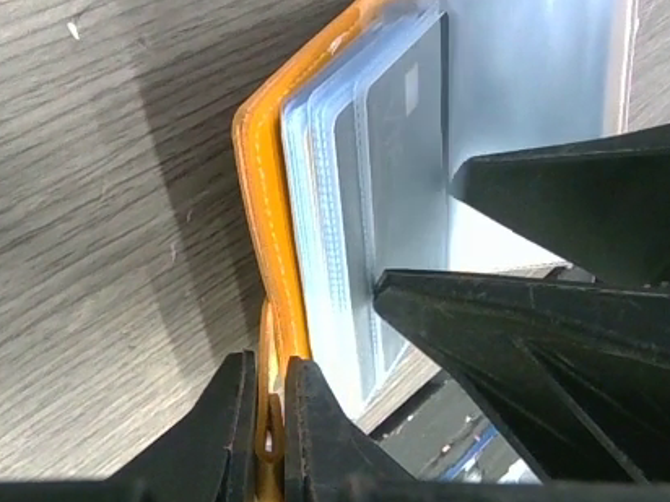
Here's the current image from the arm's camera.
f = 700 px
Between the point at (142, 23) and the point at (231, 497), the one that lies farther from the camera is the point at (142, 23).
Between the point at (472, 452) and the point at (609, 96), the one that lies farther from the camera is the point at (472, 452).
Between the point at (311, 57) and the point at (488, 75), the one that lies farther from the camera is the point at (488, 75).
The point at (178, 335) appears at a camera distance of 17.2cm.
